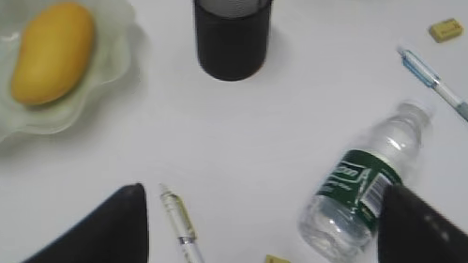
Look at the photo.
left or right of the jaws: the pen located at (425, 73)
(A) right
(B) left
A
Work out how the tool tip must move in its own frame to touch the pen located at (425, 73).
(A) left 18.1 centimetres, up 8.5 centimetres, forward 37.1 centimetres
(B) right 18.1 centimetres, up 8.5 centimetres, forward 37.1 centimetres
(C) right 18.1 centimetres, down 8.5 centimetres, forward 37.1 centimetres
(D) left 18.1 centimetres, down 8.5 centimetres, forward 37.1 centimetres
C
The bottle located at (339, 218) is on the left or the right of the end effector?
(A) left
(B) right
B
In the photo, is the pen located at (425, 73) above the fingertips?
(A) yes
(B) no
A
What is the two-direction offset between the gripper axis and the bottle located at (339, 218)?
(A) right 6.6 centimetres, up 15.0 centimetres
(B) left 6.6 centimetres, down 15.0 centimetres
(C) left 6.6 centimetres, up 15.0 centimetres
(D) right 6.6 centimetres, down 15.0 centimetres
D
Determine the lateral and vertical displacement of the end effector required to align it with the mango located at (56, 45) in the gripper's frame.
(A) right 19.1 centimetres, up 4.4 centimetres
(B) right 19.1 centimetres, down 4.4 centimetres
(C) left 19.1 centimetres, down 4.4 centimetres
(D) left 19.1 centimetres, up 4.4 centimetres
C
